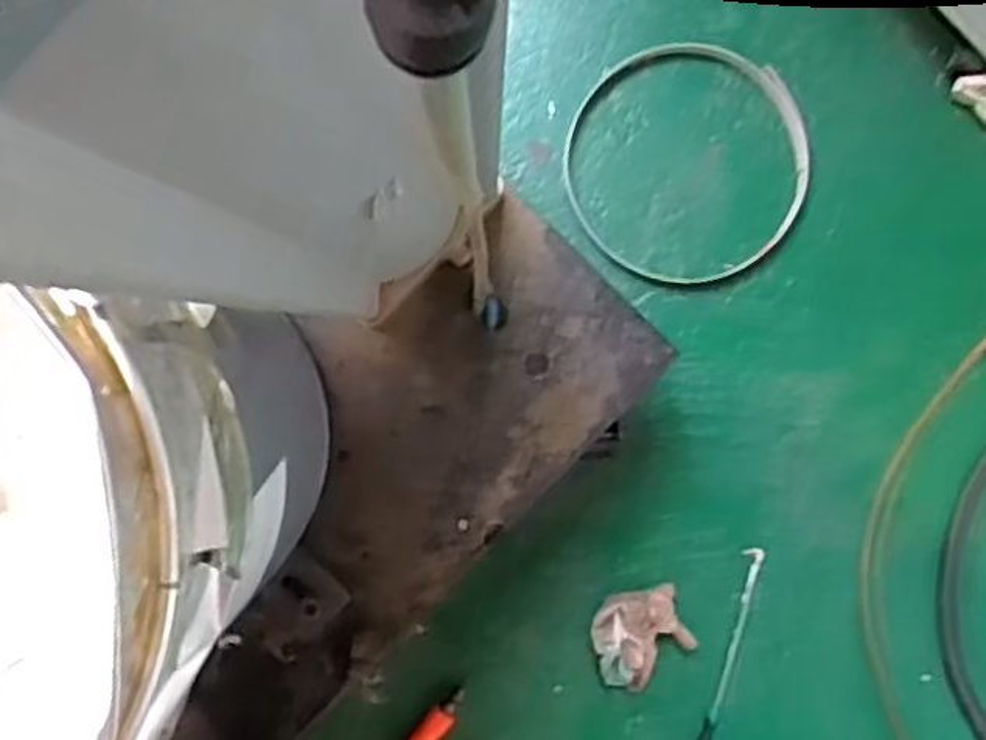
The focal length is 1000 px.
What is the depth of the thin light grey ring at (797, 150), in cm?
87.9
